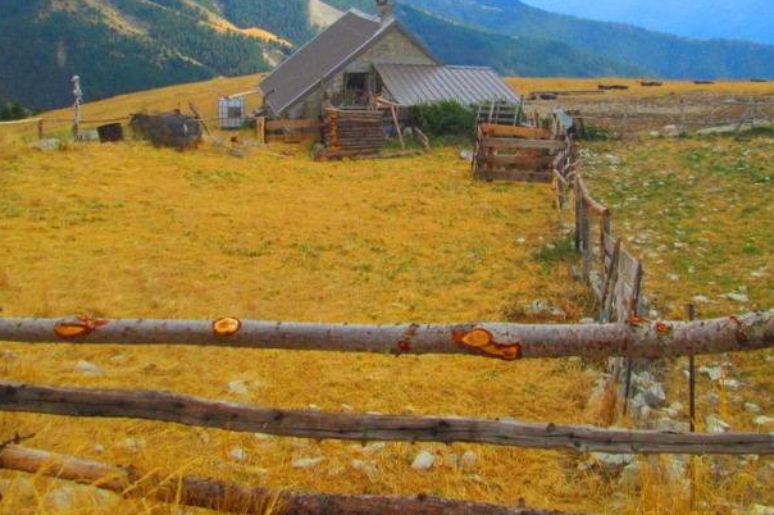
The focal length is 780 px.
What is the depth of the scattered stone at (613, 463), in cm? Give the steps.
Edge pixels: (590, 460), (636, 463)
Physical size ~ 33.6 cm
Size in the image = sqrt((636 - 590)**2 + (463 - 460)**2) = 46 px
Depth = focal length * physical size / size in the image = 780 * 33.6 / 46 = 569.7 cm
